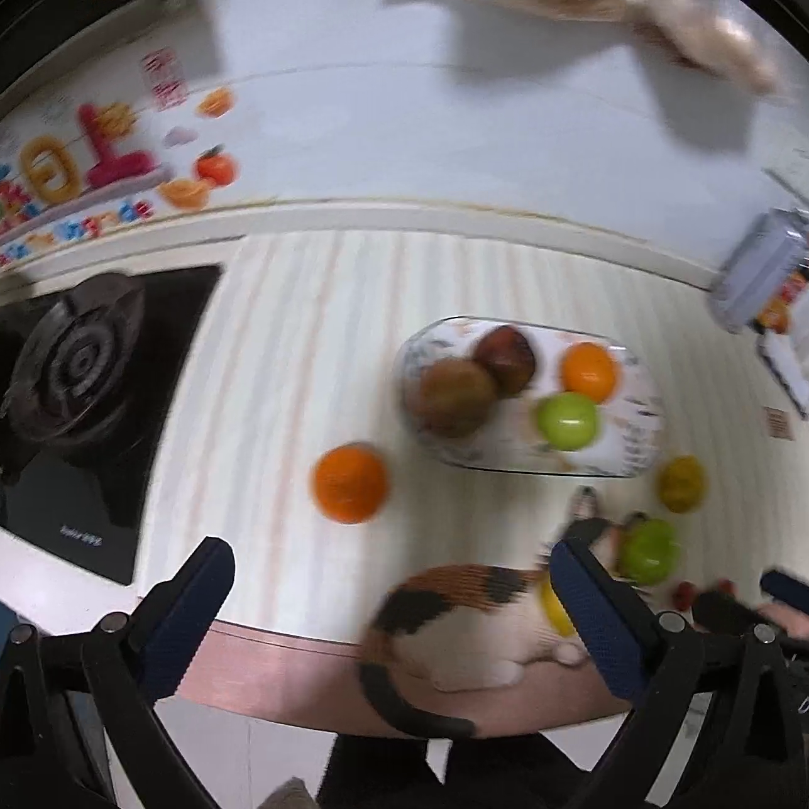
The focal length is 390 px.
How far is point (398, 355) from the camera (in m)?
0.385
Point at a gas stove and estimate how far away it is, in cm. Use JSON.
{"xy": [73, 378], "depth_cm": 36.1}
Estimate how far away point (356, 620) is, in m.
0.290
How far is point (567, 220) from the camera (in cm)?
41.8
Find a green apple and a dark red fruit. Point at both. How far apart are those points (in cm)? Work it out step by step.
Green apple: pixel (568, 420), depth ≈ 29.9 cm
Dark red fruit: pixel (507, 359), depth ≈ 30.9 cm
Difference across the image ≈ 7.2 cm
Depth difference = 30.9 - 29.9 = 1.0 cm
Total distance = √(difference across the image² + depth difference²) = √(7.2² + 1.0²) = 7.3 cm
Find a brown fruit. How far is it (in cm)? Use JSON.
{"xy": [457, 396], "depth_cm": 29.1}
